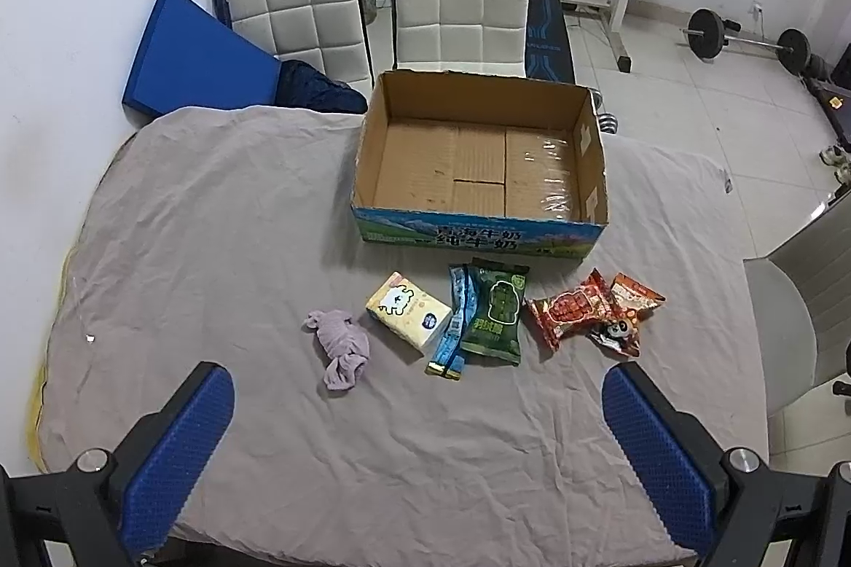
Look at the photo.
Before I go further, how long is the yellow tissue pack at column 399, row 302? Probably 98 millimetres.
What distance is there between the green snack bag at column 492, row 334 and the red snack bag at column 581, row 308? Close to 127 millimetres.
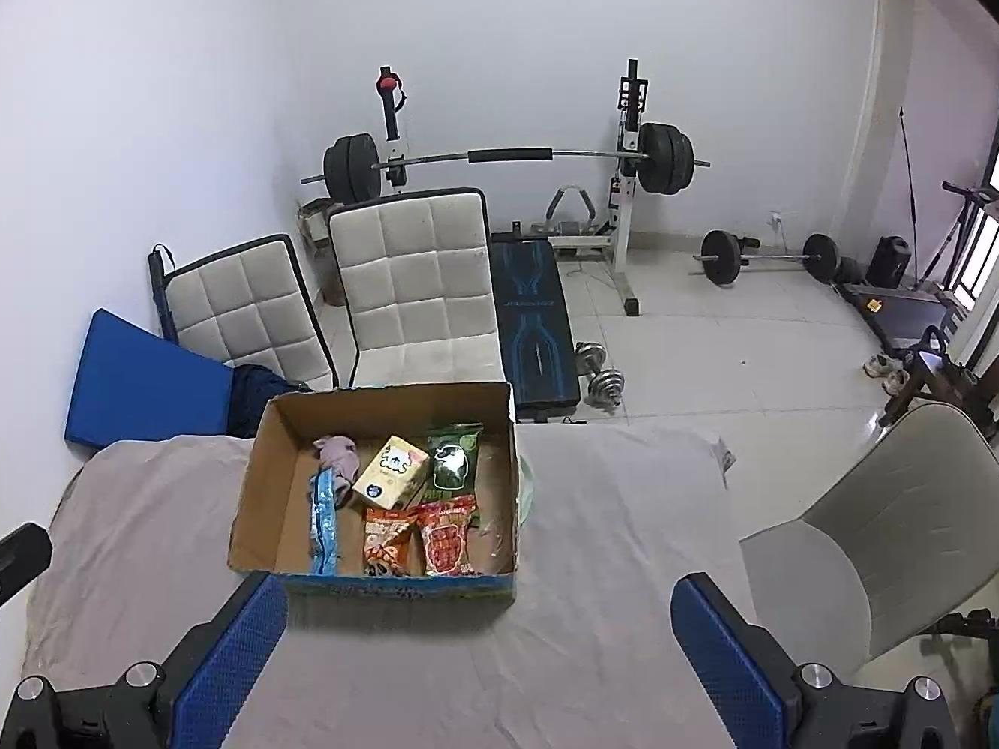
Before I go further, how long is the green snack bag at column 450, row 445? Probably 102 millimetres.
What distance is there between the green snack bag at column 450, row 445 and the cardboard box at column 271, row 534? Close to 285 millimetres.
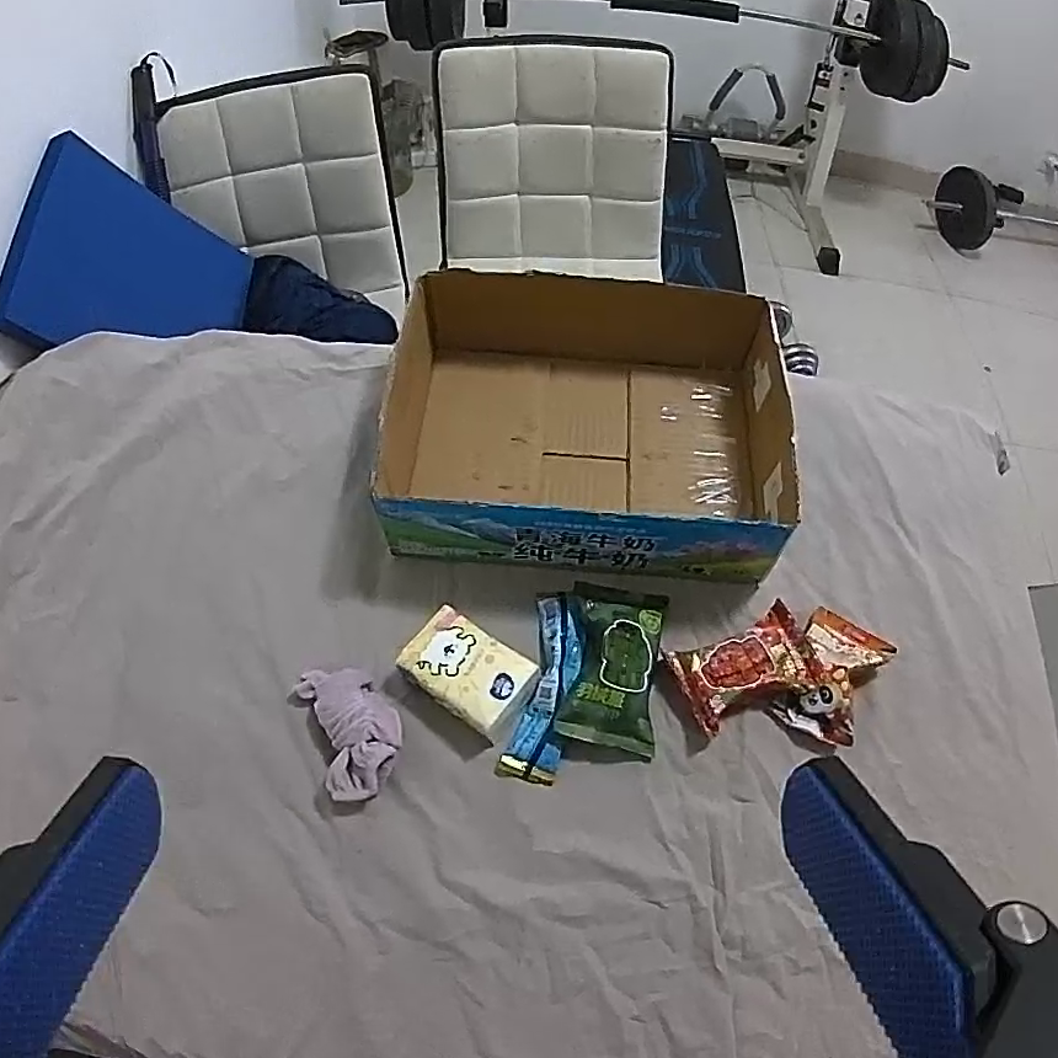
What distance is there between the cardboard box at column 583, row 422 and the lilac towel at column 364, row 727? Close to 354 millimetres.
